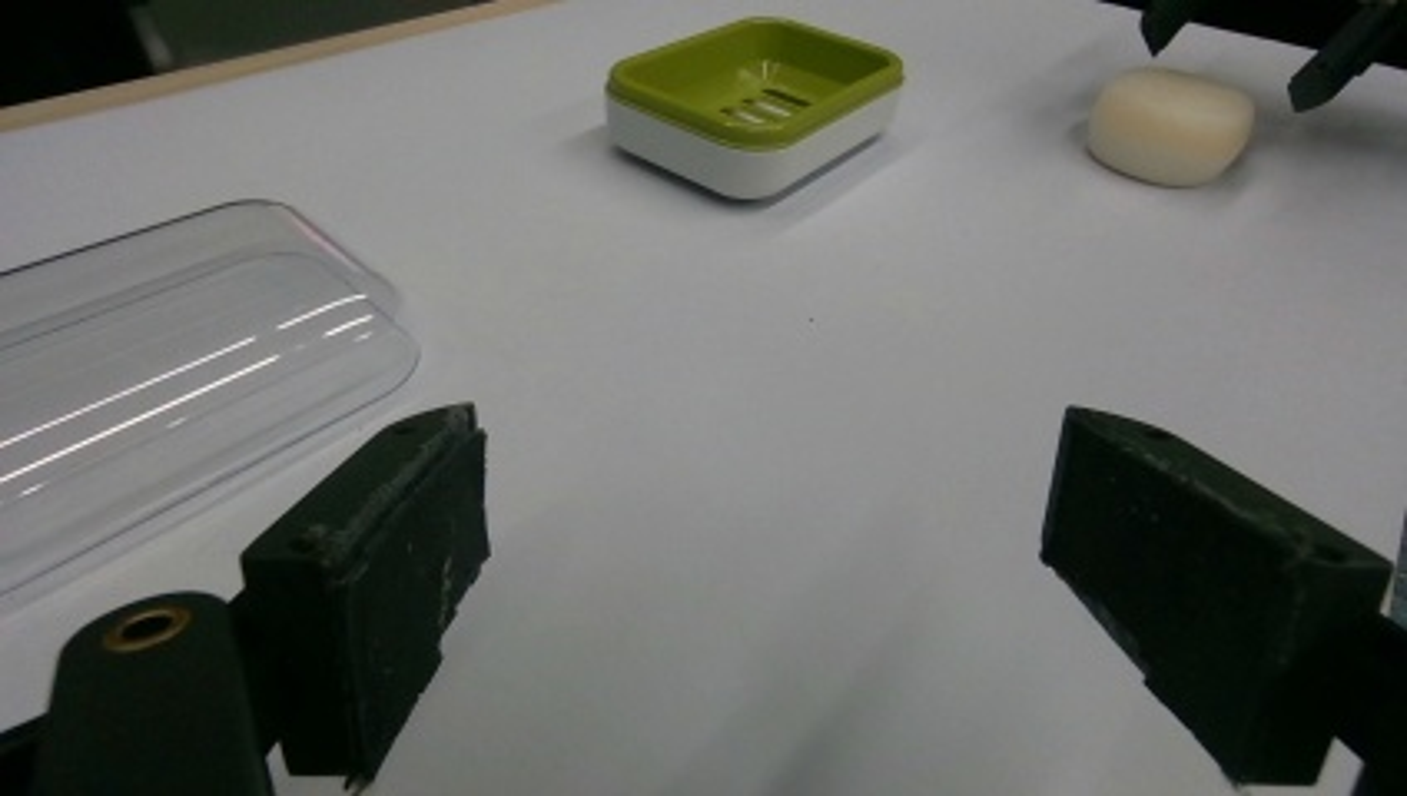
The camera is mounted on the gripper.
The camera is 160 millimeters above the work surface.
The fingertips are 77 millimeters off the work surface.
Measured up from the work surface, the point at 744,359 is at 0 millimeters.
